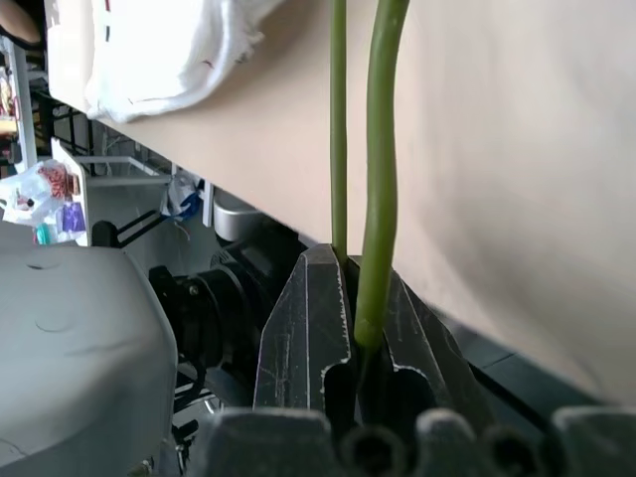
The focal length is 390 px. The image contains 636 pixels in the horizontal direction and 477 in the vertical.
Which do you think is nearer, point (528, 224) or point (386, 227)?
point (386, 227)

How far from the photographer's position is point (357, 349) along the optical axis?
2.48 inches

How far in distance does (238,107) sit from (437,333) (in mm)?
160

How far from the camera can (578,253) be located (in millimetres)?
93

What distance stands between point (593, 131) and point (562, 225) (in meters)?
0.022

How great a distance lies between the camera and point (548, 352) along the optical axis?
100 mm

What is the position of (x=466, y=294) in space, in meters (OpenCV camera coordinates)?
(0.044, 0.017, 0.115)

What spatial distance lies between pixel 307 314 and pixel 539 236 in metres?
0.067

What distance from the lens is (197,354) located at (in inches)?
11.67

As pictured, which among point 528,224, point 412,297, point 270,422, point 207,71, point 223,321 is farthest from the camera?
point 223,321

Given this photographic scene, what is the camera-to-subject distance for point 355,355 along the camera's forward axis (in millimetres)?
61

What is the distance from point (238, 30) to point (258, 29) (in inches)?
0.59

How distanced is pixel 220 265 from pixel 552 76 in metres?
0.303

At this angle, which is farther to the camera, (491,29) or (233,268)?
(233,268)

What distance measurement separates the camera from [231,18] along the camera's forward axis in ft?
0.499

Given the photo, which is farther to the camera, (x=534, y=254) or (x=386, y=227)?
(x=534, y=254)

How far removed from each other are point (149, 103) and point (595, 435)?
0.289 meters

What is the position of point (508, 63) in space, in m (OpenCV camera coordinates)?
(0.048, -0.042, 0.097)

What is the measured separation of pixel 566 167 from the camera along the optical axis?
92 mm

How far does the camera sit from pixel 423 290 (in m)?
0.124

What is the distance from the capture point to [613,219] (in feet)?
0.285

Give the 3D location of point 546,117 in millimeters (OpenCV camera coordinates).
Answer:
(55, -27, 93)

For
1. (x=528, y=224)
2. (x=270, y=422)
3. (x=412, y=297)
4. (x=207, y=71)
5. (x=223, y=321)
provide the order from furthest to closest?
(x=223, y=321) > (x=207, y=71) > (x=528, y=224) > (x=412, y=297) > (x=270, y=422)
